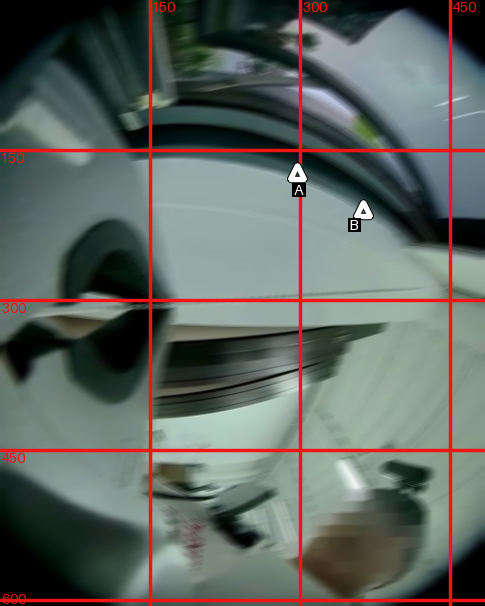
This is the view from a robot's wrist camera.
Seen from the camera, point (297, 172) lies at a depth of 164 millimetres.
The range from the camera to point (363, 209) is 210 millimetres.
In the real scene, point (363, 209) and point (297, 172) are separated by 165 millimetres, point to point.
